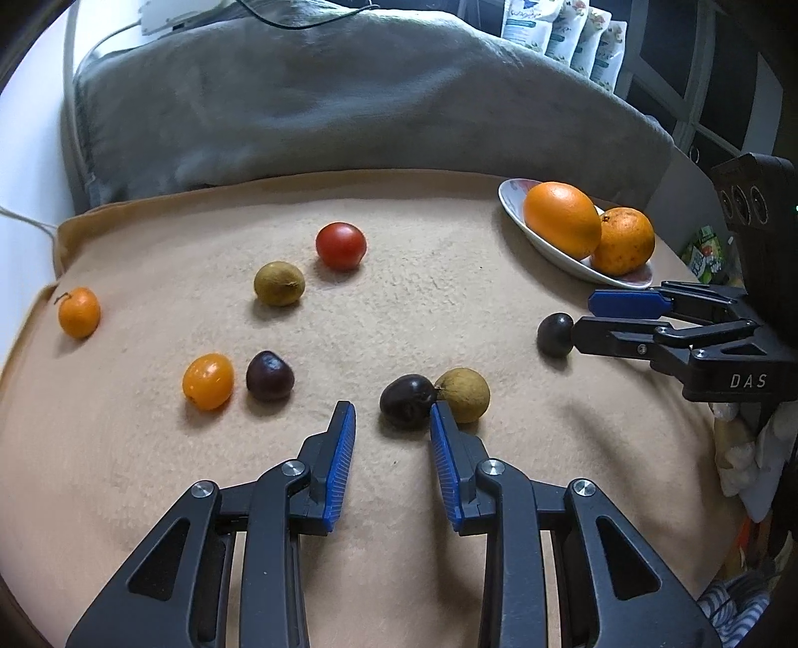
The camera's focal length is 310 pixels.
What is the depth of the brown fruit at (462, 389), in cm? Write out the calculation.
True span: about 2.5 cm
Edge pixels: (448, 370), (482, 416)
Span in the image = sqrt((482 - 448)^2 + (416 - 370)^2) = 57 px
Depth = focal length * true span / span in the image = 310 * 2.5 / 57 = 13.6 cm
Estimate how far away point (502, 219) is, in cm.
27.2
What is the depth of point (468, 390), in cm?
12.5
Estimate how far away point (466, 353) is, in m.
0.165
